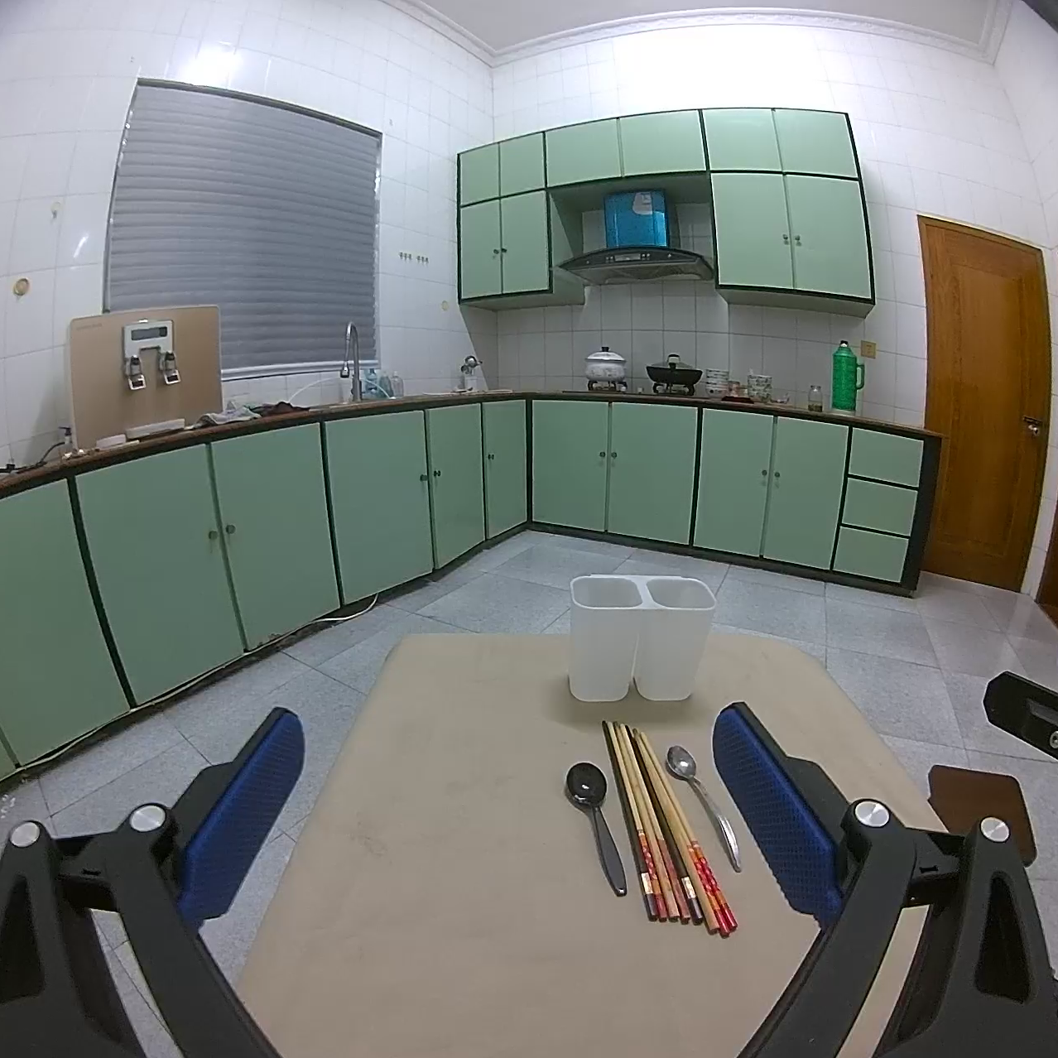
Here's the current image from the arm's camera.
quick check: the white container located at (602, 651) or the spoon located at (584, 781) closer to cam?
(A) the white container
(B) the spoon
(B)
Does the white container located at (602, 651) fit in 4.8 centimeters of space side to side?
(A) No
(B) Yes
(A)
